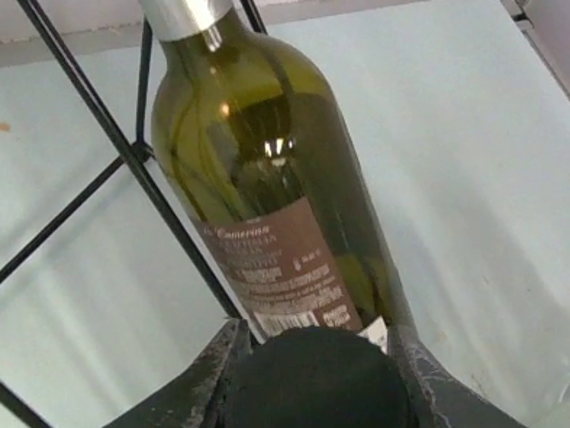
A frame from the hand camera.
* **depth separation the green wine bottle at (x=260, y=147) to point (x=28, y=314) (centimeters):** 12
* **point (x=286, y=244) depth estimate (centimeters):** 24
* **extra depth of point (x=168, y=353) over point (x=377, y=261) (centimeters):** 7
